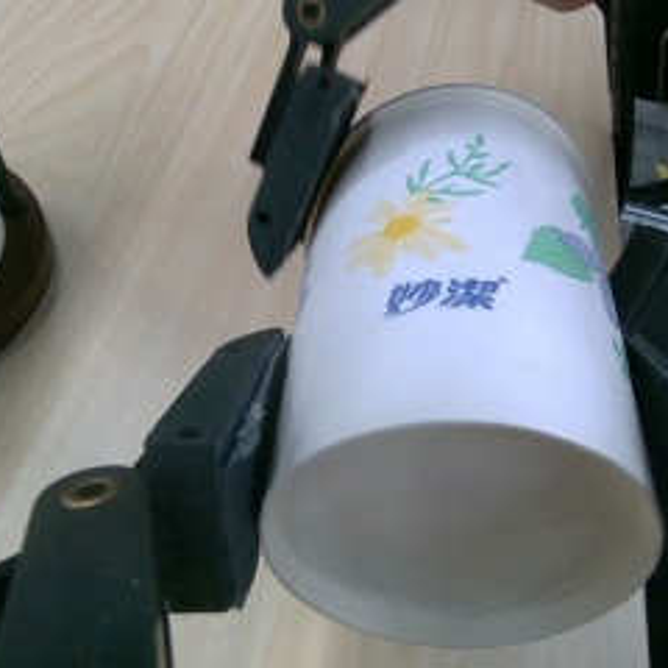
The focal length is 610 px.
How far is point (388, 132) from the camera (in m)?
0.12
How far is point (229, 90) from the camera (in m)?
0.28
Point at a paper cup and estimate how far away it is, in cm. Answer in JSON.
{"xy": [463, 521], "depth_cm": 8.0}
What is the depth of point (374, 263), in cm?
9.1
